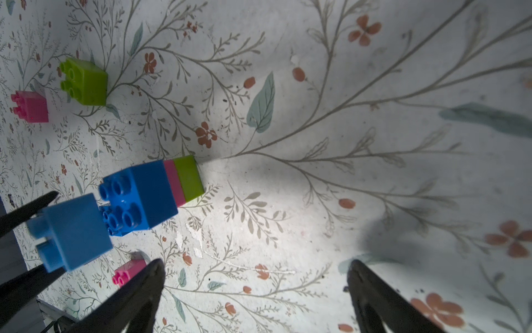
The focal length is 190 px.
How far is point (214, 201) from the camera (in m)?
0.149
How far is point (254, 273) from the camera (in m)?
0.145
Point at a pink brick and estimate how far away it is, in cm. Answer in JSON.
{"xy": [124, 273], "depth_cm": 20.5}
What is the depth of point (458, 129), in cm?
7.9
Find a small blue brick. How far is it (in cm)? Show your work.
Location: (67, 222)
Edge pixels: (58, 204), (82, 265)
Size in pixels = √((82 - 58)² + (265 - 204)²) = 66 px
Actual size ≈ 3.1 cm
Depth = focal length × actual size / size in pixels = 190 × 3.1 / 66 = 8.9 cm
